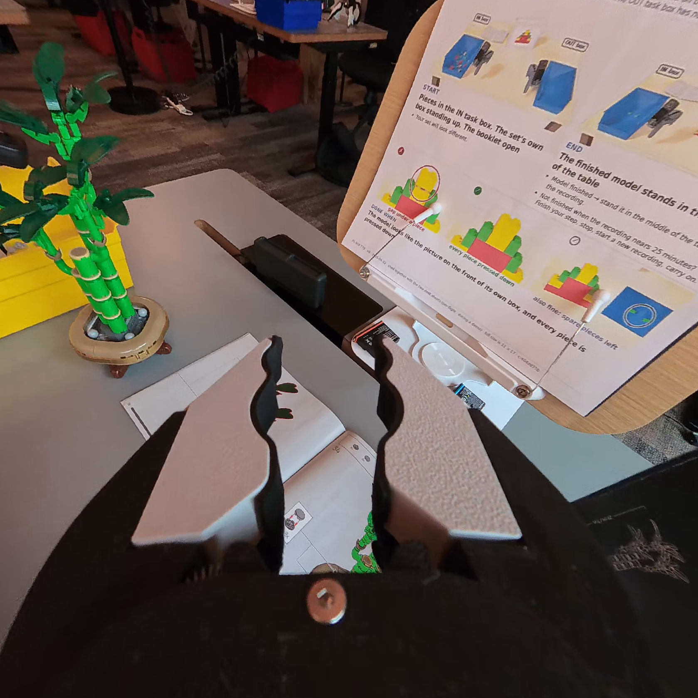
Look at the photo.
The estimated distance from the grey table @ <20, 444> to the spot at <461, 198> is 49 cm.
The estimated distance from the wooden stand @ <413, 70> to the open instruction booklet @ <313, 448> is 37 cm.
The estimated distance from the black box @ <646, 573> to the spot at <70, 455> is 47 cm.
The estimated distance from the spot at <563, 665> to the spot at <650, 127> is 30 cm.
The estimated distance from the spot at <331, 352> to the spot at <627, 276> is 31 cm.
